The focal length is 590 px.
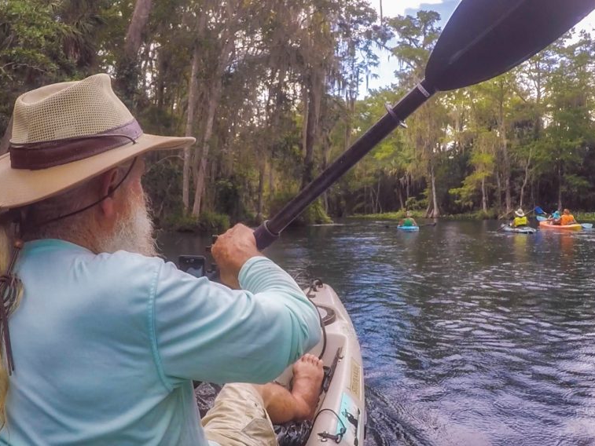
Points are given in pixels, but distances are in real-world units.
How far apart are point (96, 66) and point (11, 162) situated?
1479cm

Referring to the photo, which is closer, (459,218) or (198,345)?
(198,345)

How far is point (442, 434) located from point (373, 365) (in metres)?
1.58

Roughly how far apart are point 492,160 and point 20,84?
1130 inches

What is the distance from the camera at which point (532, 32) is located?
61.0 inches

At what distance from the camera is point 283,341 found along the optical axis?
1.16 metres

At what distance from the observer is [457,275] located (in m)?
11.0

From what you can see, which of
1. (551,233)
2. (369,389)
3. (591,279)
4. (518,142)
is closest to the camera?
(369,389)

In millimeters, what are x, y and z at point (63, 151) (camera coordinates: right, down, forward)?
(-464, -143, 1202)

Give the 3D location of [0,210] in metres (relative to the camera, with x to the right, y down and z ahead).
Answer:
(-0.59, -0.03, 1.22)

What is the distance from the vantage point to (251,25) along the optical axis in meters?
20.8

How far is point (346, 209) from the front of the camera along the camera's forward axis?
4822 centimetres

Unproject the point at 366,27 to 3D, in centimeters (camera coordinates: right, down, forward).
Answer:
(298, -843, 2516)

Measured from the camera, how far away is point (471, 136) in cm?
3707

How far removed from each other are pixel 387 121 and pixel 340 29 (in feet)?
77.0

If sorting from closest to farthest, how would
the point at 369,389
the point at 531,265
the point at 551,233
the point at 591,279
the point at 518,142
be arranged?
the point at 369,389 → the point at 591,279 → the point at 531,265 → the point at 551,233 → the point at 518,142

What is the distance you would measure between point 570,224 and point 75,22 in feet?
59.7

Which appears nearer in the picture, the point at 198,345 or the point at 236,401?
the point at 198,345

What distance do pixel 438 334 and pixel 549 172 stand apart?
33.4 metres

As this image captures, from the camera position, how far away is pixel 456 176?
3996 centimetres

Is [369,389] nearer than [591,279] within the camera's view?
Yes

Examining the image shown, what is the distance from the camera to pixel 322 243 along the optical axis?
60.3 ft

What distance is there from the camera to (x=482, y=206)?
37878 mm
